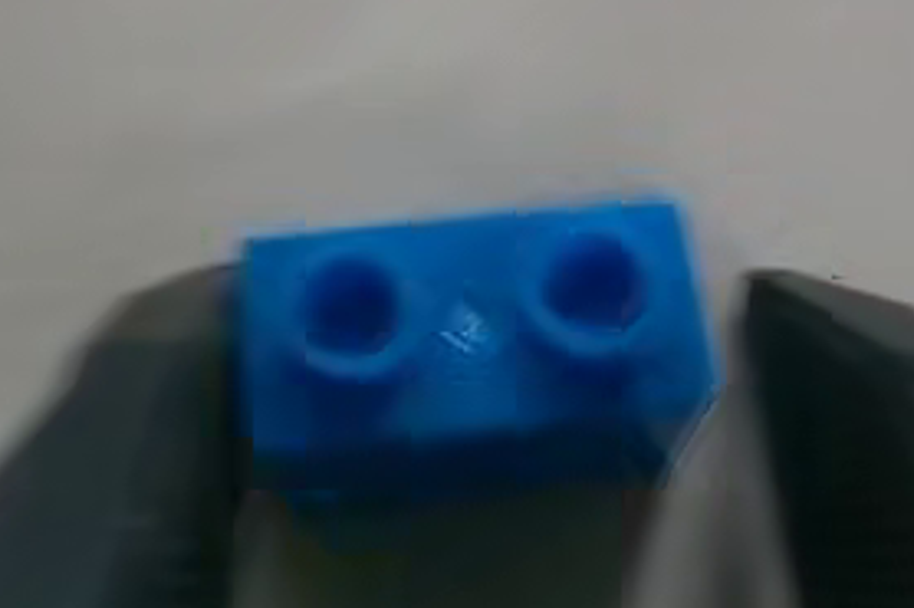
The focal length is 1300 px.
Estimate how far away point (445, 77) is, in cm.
11.3
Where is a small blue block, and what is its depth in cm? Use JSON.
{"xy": [465, 356], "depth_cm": 9.0}
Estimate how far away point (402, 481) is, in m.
0.096
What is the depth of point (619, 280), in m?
0.093
